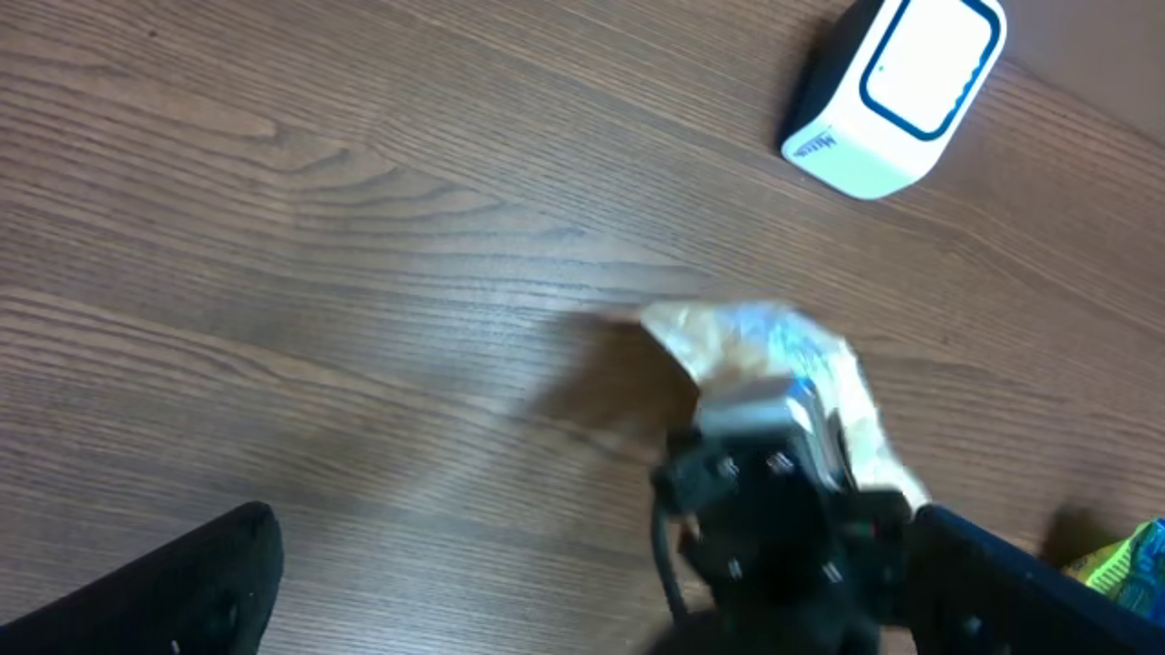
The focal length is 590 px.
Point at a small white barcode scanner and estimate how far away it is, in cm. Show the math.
Location: (907, 57)
Endpoints: (826, 43), (960, 121)
Span in the image = sqrt((960 - 826)^2 + (121 - 43)^2) = 155 px
Actual span: about 10.2 cm
Depth = focal length * actual span / span in the image = 590 * 10.2 / 155 = 38.8 cm
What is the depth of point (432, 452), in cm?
35.0
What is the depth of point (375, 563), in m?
0.340
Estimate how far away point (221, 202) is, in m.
0.320
